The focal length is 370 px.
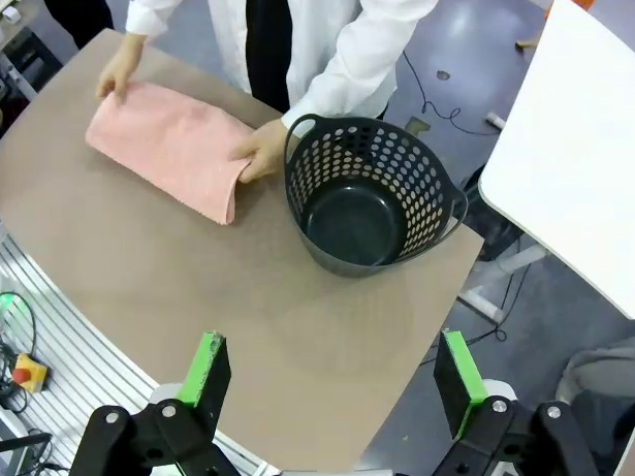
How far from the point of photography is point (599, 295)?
5.352 ft

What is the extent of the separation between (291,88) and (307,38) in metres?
0.13

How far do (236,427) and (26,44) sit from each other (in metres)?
2.26

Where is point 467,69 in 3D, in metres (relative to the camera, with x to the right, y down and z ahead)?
(0.913, -1.032, 2.000)

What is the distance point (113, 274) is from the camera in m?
0.67

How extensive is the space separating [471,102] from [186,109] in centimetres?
174.5

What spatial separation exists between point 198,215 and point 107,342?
0.39m

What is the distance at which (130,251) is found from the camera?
687 mm

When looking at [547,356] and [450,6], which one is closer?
[547,356]

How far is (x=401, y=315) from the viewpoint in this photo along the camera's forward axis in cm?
67.4

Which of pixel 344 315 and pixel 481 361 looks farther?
pixel 481 361

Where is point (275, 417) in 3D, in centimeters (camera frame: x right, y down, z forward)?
(-7.5, 31.9, 60.9)

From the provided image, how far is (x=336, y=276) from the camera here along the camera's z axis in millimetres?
691

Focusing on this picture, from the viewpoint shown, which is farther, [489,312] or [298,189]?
[489,312]

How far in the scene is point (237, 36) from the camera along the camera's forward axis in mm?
665

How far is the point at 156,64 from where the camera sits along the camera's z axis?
833 millimetres

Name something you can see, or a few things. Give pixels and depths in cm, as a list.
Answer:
- towel (166, 145): 68.7 cm

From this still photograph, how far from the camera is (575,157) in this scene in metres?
0.82
